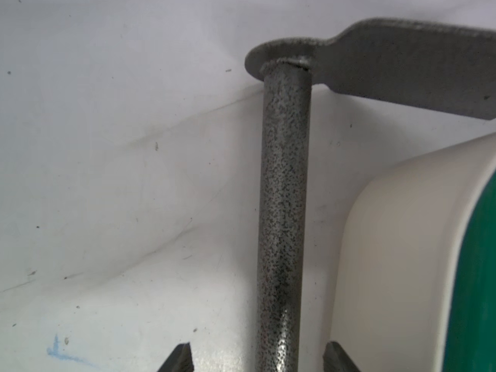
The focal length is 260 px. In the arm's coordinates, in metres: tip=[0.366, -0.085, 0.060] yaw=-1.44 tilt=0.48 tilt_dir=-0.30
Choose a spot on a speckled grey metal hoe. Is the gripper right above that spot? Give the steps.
Speckled grey metal hoe: pixel (281, 216)
Spot straight below the gripper: (228, 304)
Error right in the image ≈ 0.020 m
Error up in the image ≈ 0.046 m
Image right, in the arm's axes = (cos(yaw), sin(yaw)) = (cos(-1.44), sin(-1.44)) = (0.130, -0.991)
Image up, in the arm's axes = (-sin(yaw), cos(yaw)) = (0.991, 0.130)
Move = error right × image right + error up × image up = 0.020 × (0.130, -0.991) + 0.046 × (0.991, 0.130) = (0.048, -0.014) m
Goal = tip + move = (0.366, -0.085) + (0.048, -0.014) = (0.414, -0.099) m
Length of the move = √(0.048² + (-0.014)²) = 0.050 m
Lined up (within 0.02 m)? 0.050 ≥ 0.02, so no
